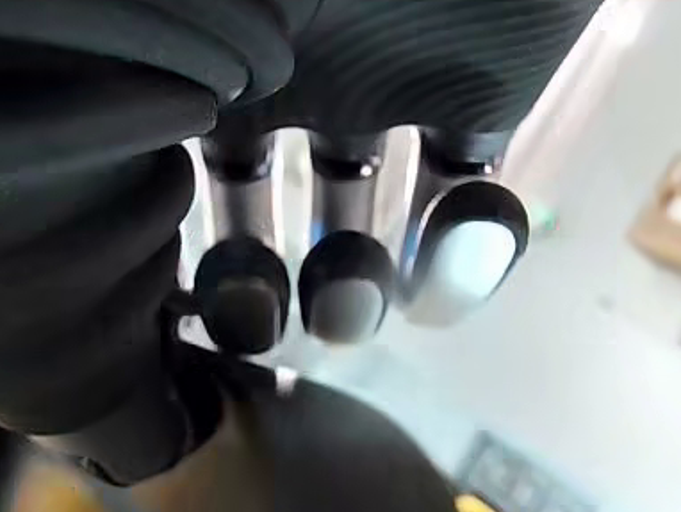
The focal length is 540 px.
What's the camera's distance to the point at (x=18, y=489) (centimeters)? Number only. 9.9
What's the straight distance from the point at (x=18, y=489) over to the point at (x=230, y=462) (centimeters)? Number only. 5.6
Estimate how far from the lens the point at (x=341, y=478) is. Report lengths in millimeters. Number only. 82
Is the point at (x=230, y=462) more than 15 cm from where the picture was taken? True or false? false
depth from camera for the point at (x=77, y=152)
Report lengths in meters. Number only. 0.051
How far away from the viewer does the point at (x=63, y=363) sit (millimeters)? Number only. 65
